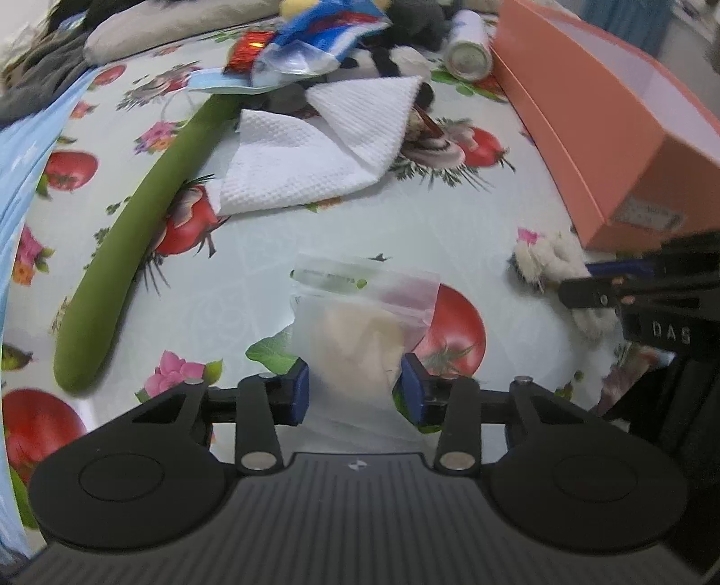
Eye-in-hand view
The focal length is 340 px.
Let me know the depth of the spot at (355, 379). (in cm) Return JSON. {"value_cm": 14.8}
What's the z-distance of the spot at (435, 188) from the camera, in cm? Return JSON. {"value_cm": 24.8}
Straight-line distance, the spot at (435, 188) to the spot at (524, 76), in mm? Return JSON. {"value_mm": 205}
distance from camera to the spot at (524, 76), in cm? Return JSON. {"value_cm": 29.1}
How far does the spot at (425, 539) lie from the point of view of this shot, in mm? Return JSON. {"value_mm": 40}
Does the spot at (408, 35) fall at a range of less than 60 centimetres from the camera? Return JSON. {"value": true}
